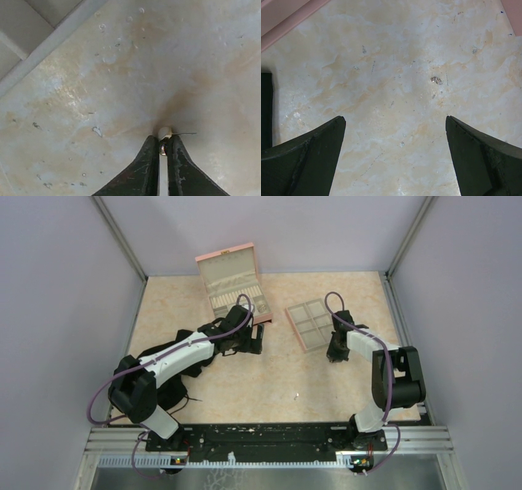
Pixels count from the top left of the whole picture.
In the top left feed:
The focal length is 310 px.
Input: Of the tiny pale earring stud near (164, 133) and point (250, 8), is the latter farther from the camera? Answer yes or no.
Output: No.
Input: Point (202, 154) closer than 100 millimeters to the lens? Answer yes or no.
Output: No.
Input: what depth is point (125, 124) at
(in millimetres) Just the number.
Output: 148
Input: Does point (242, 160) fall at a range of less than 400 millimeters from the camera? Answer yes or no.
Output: Yes.
